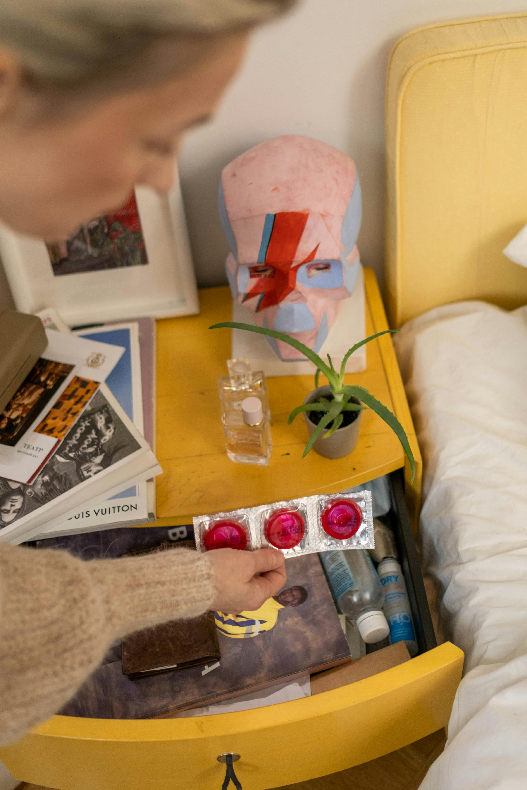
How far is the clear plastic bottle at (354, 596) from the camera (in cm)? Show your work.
Opposite edges: (342, 550), (377, 642)
Real size ~ 15.1 cm
Apparent size = sqrt((377 - 342)**2 + (642 - 550)**2) = 98 px
Focal length ~ 560 px
Distance = focal length * real size / apparent size = 560 * 15.1 / 98 = 86.3 cm
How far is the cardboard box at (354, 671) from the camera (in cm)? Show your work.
Opposite edges: (310, 687), (408, 650)
Real size ~ 14.9 cm
Apparent size = sqrt((408 - 310)**2 + (687 - 650)**2) = 105 px
Distance = focal length * real size / apparent size = 560 * 14.9 / 105 = 79.5 cm
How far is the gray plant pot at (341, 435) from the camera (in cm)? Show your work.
Opposite edges: (328, 384), (328, 458)
Real size ~ 10.5 cm
Apparent size = 458 - 384 = 74 px
Distance = focal length * real size / apparent size = 560 * 10.5 / 74 = 79.5 cm
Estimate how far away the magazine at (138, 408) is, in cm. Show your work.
Opposite edges: (97, 325), (97, 530)
Real size ~ 32.4 cm
Apparent size = 530 - 325 = 205 px
Distance = focal length * real size / apparent size = 560 * 32.4 / 205 = 88.5 cm
